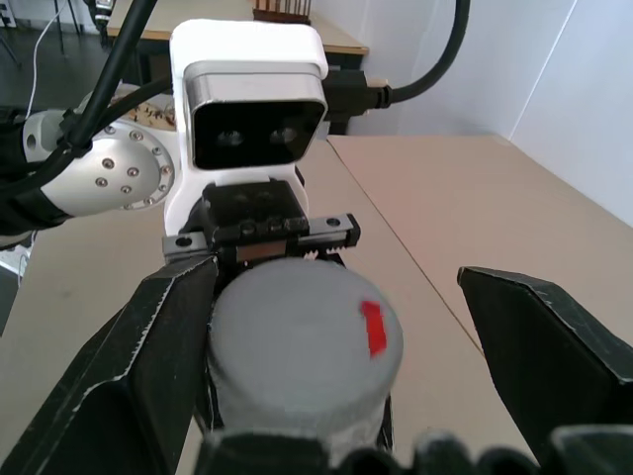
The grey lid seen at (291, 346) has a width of 0.05 m.
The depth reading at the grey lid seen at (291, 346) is 0.09 m.
